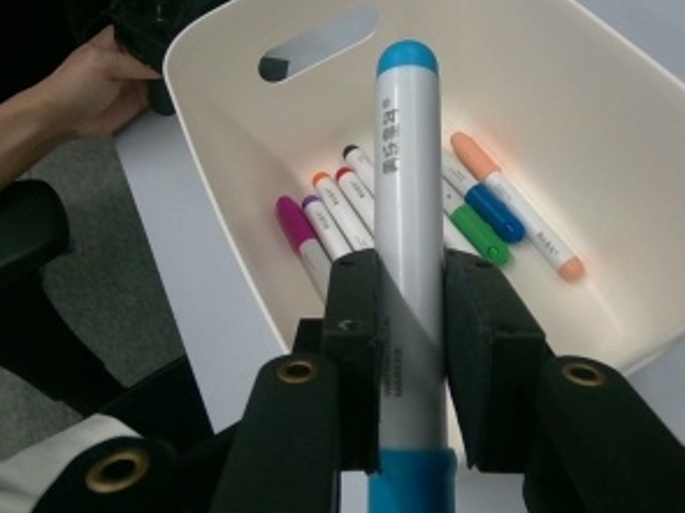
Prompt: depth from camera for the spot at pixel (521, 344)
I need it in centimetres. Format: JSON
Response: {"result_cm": 6.5}

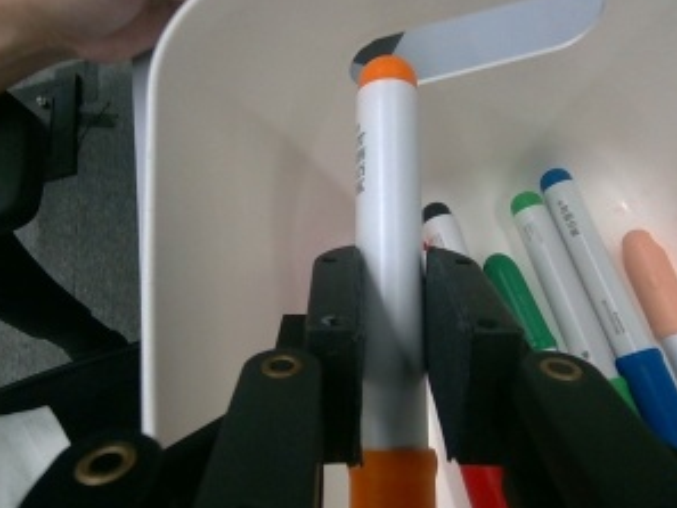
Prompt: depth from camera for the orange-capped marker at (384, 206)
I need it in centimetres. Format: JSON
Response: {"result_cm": 10.1}

